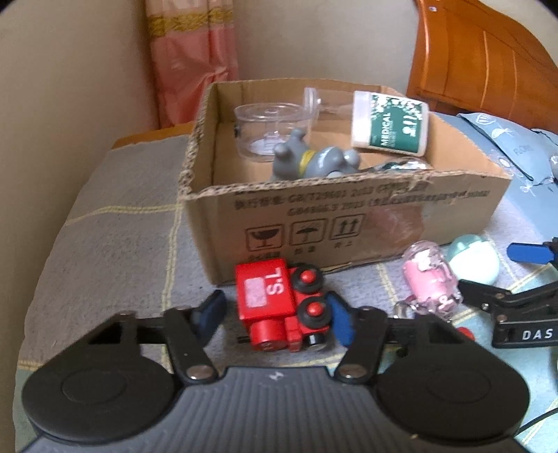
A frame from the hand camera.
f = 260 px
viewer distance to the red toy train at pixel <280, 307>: 13 cm
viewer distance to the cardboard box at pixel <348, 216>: 14 cm
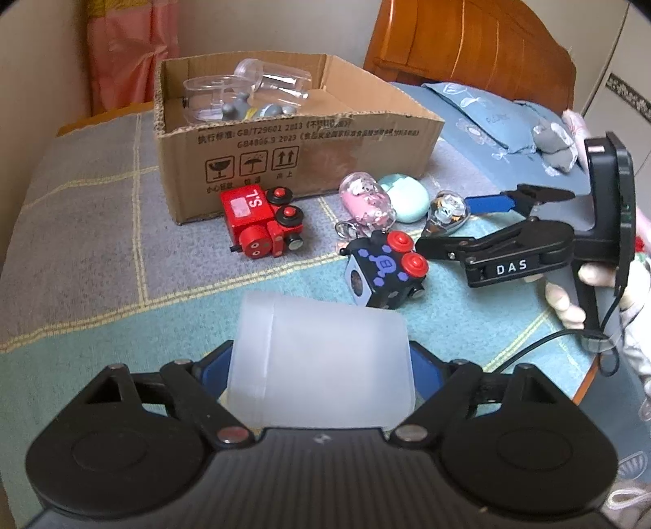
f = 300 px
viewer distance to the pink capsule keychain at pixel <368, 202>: 23 cm
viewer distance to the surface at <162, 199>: 22 cm
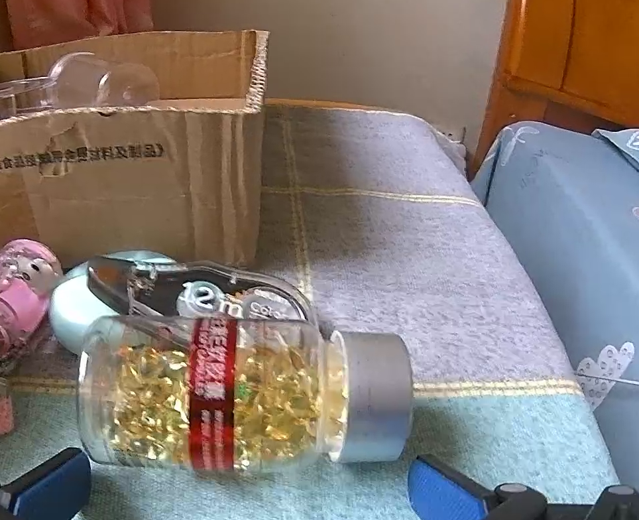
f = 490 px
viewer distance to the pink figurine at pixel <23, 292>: 17 cm
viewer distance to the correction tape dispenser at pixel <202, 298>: 17 cm
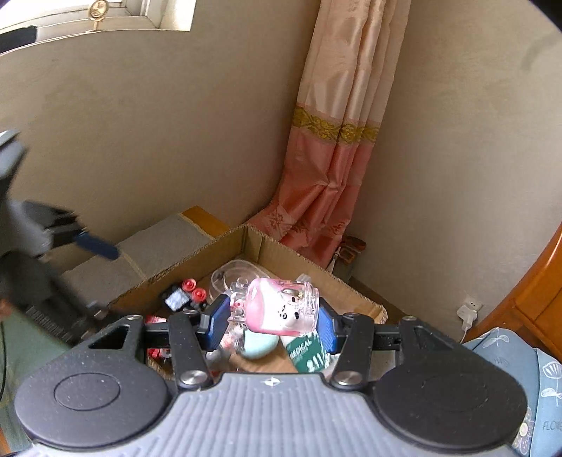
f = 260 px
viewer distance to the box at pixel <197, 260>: 35 cm
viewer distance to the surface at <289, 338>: 30 cm
